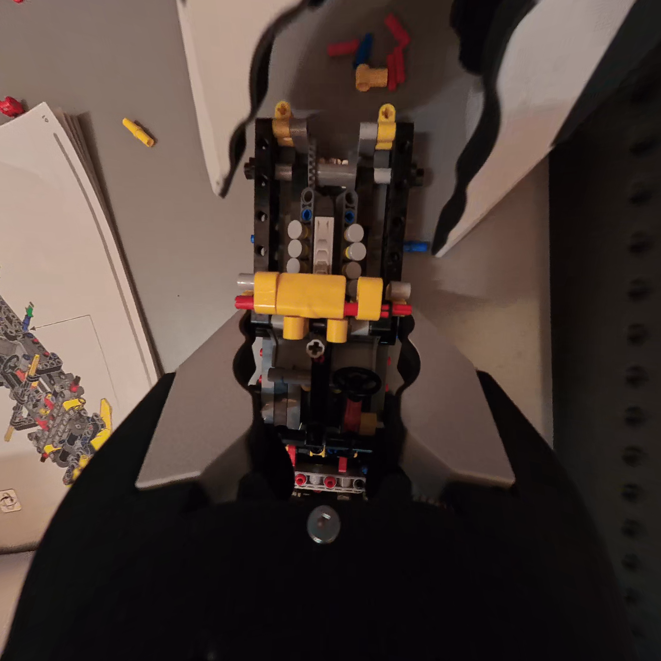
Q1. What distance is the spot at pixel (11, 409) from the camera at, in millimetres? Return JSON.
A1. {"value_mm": 184}

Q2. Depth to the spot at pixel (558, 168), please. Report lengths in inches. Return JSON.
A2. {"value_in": 5.5}

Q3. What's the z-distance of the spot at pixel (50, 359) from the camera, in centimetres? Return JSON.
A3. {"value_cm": 17.7}

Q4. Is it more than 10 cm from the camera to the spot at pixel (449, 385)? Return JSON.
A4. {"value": false}

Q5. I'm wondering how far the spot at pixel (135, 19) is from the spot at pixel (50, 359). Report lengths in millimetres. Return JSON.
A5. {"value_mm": 200}

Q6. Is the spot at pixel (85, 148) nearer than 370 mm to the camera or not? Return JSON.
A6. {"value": true}

